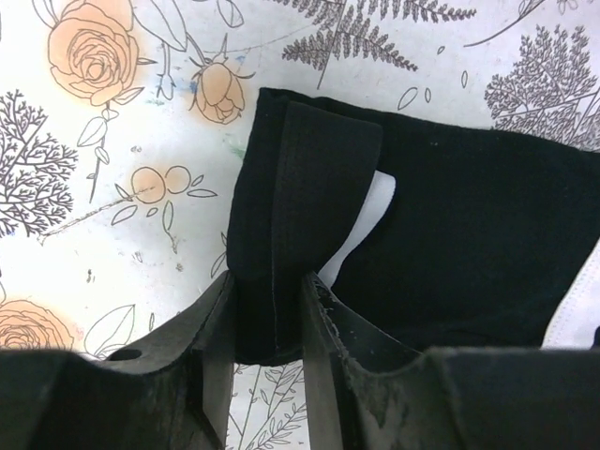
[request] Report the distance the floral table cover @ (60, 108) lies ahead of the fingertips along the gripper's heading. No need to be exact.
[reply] 3 centimeters.
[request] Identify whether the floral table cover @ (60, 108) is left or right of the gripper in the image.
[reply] Left.
